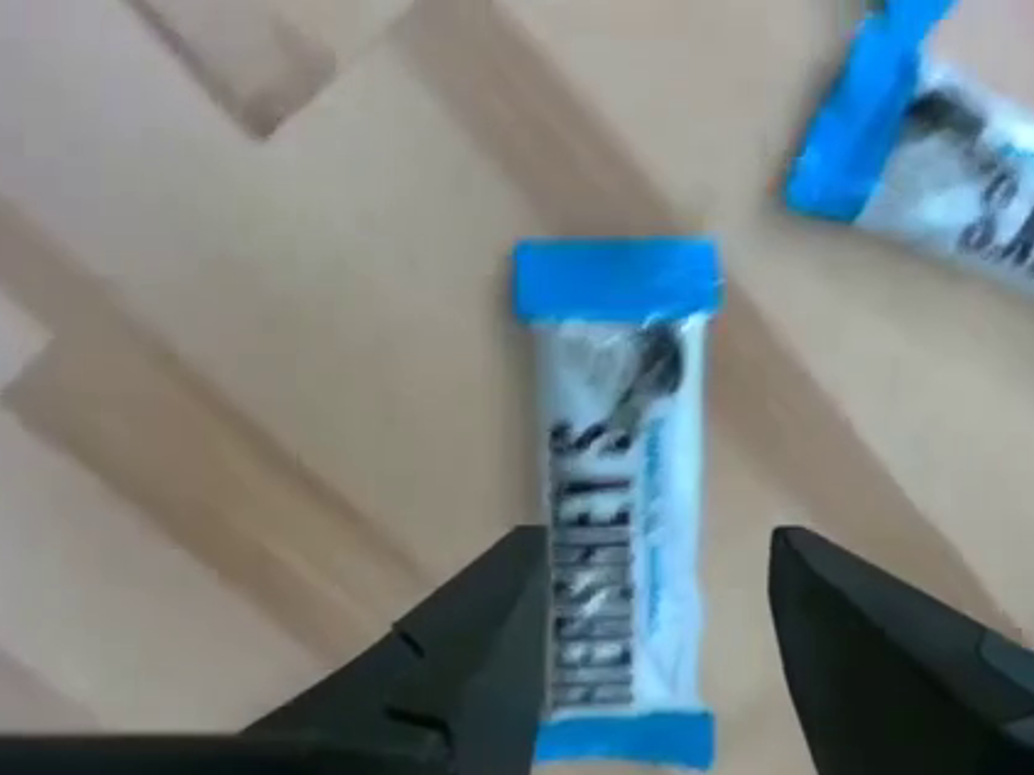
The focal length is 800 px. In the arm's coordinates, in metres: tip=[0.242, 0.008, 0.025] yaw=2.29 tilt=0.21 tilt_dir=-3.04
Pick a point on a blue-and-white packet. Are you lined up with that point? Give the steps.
Blue-and-white packet: at (616, 501)
Spot straight below the gripper: (653, 520)
Error right in the image ≈ -0.007 m
Error up in the image ≈ 0.003 m
Image right, in the arm's axes = (cos(yaw), sin(yaw)) = (cos(2.29), sin(2.29)) = (-0.659, 0.752)
Image up, in the arm's axes = (-sin(yaw), cos(yaw)) = (-0.752, -0.659)
Move = error right × image right + error up × image up = -0.007 × (-0.659, 0.752) + 0.003 × (-0.752, -0.659) = (0.002, -0.007) m
Target = tip + move = (0.242, 0.008) + (0.002, -0.007) = (0.244, 0.001) m
Length of the move = √(0.002² + (-0.007)²) = 0.007 m
Lined up (within 0.02 m)? 0.007 < 0.02, so yes
